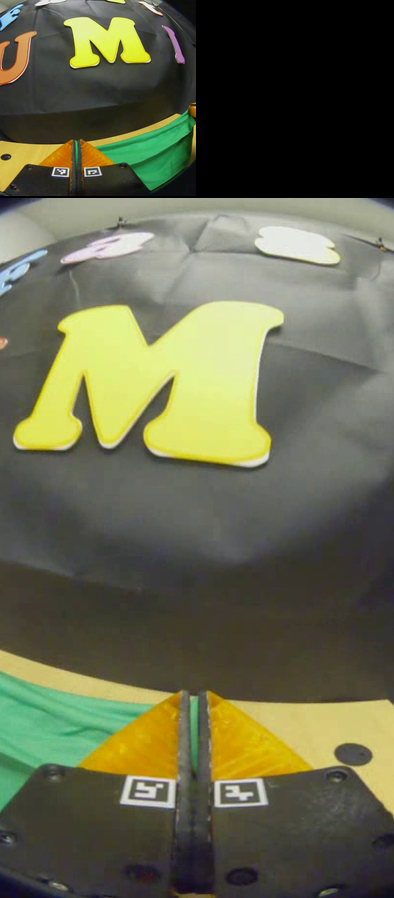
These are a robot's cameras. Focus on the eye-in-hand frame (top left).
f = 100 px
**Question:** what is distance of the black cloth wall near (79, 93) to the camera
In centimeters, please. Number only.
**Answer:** 34.1

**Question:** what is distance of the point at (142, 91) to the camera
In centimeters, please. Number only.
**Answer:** 38.4

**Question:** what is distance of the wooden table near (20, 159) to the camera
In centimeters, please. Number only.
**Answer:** 20.4

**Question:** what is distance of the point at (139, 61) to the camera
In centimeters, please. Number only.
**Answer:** 37.4

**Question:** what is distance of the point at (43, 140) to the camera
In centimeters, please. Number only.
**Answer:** 32.9

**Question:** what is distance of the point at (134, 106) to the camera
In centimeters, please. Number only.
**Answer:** 38.9

